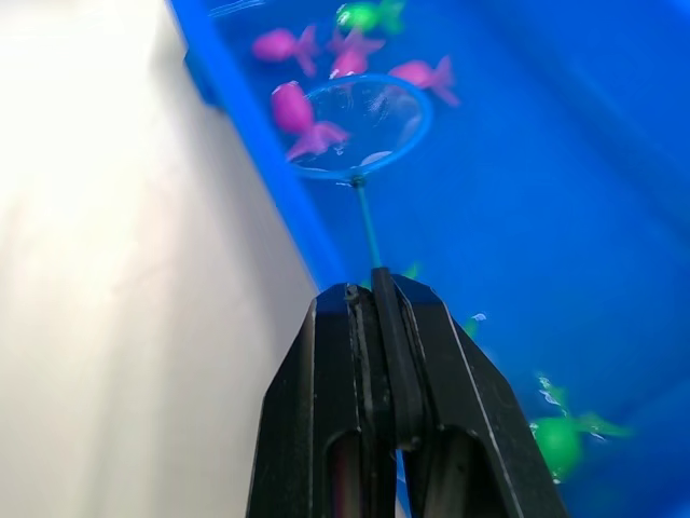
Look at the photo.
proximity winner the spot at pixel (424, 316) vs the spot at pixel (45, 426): spot at pixel (424, 316)
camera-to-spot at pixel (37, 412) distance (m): 0.175
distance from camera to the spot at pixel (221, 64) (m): 0.151
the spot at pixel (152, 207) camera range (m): 0.214
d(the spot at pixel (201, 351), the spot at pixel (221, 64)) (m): 0.118
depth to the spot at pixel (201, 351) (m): 0.187
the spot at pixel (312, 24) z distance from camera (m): 0.242
